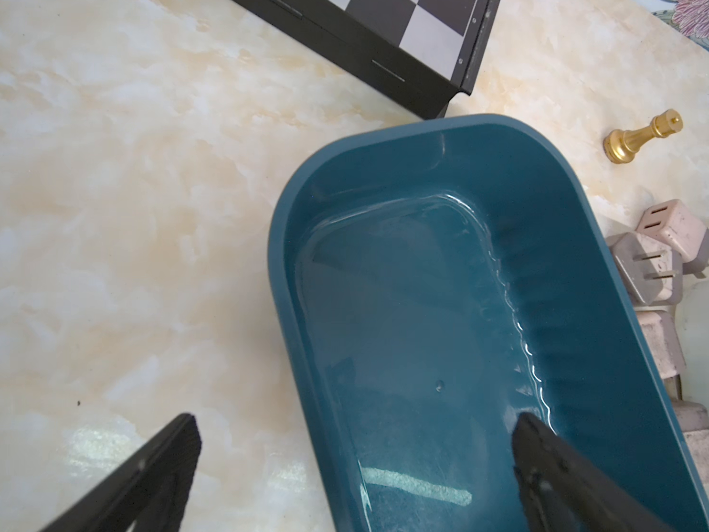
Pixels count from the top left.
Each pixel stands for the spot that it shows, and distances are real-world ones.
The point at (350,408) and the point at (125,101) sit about 194 mm from each other.
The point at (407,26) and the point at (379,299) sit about 152 mm from each other.
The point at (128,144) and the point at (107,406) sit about 119 mm from each other.
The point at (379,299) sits 186 mm from the camera.
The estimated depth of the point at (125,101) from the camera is 169 mm.
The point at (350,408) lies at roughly 173 mm from the camera.
